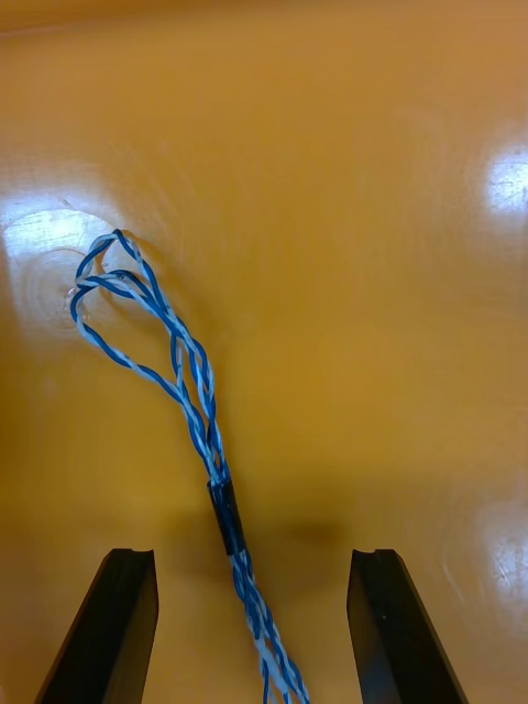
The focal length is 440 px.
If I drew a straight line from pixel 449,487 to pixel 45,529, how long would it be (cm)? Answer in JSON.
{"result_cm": 10.8}
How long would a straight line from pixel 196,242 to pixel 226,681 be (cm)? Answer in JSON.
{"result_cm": 12.6}
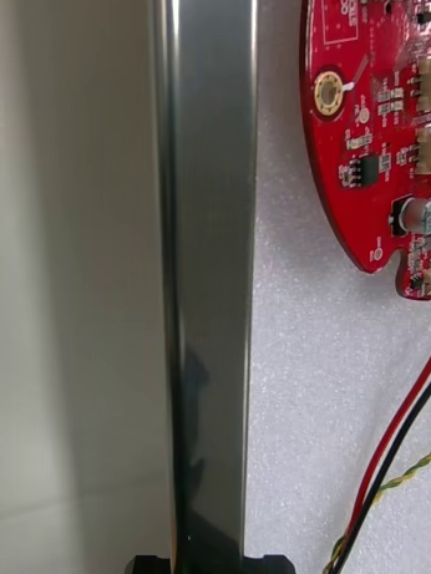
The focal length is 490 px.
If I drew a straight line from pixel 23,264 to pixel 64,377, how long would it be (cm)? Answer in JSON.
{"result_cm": 2.6}
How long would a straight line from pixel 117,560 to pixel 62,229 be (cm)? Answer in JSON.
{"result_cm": 8.9}
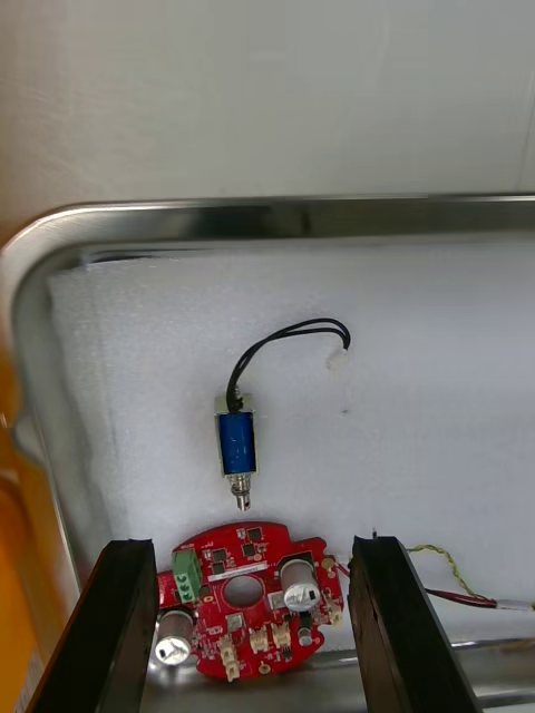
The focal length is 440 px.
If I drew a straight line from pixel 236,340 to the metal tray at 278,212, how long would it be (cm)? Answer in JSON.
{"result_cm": 5.8}
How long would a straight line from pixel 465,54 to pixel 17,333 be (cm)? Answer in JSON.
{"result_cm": 17.1}
